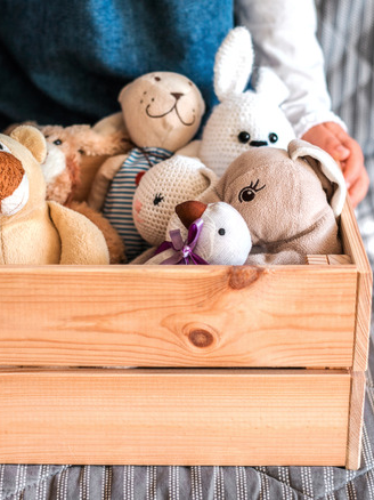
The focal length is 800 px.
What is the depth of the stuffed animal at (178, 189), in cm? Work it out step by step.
Edges: (137, 231), (204, 164)
Physical size: about 9.7 cm
Apparent size = sqrt((204 - 137)^2 + (231 - 164)^2) = 95 px
Distance = focal length * physical size / apparent size = 800 * 9.7 / 95 = 81.7 cm
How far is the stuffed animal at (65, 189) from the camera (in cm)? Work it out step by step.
Edges: (111, 135), (111, 263)
Physical size: about 14.1 cm
Apparent size = 263 - 135 = 128 px
Distance = focal length * physical size / apparent size = 800 * 14.1 / 128 = 88.1 cm
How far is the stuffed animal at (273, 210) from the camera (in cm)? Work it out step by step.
Edges: (214, 191), (347, 192)
Physical size: about 12.1 cm
Apparent size = sqrt((347 - 214)^2 + (192 - 191)^2) = 133 px
Distance = focal length * physical size / apparent size = 800 * 12.1 / 133 = 72.8 cm
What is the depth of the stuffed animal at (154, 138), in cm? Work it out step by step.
Edges: (197, 85), (125, 254)
Physical size: about 20.5 cm
Apparent size = sqrt((197 - 125)^2 + (254 - 85)^2) = 184 px
Distance = focal length * physical size / apparent size = 800 * 20.5 / 184 = 89.1 cm
